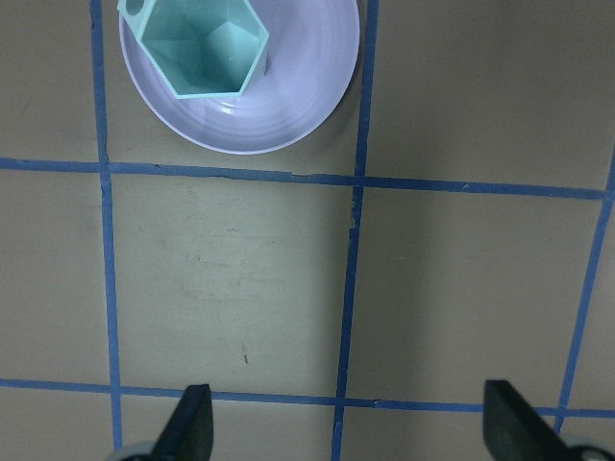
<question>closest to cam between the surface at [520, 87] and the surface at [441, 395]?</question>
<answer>The surface at [520, 87].</answer>
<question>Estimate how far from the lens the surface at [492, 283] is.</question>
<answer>Roughly 44.8 centimetres.</answer>
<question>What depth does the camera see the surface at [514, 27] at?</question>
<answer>Roughly 39.1 centimetres.</answer>
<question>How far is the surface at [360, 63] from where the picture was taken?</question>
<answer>Roughly 39.8 centimetres.</answer>
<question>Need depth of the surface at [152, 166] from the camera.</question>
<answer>Roughly 42.1 centimetres.</answer>
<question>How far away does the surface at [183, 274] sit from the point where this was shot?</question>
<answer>Roughly 44.7 centimetres.</answer>
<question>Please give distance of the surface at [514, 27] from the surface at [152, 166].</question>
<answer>Roughly 35.1 centimetres.</answer>
